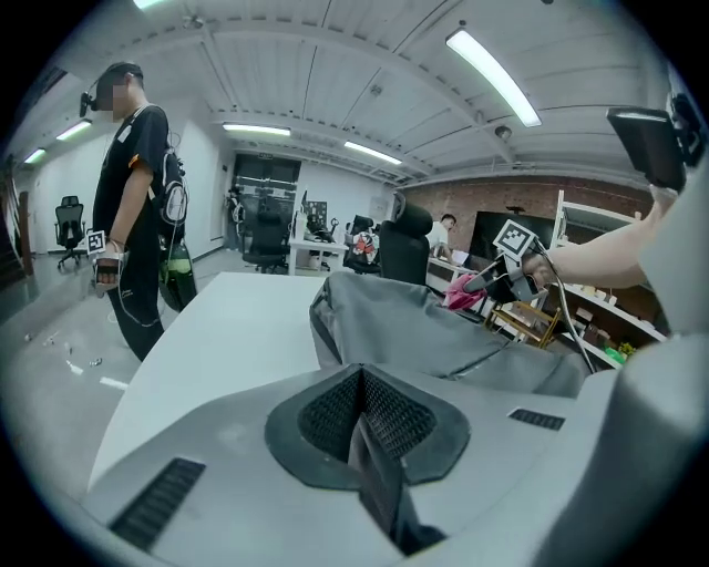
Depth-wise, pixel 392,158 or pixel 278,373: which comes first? pixel 278,373
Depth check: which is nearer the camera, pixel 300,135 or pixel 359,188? pixel 300,135
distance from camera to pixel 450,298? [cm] 38
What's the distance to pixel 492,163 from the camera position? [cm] 224
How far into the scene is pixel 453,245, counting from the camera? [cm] 318
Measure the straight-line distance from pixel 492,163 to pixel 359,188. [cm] 350
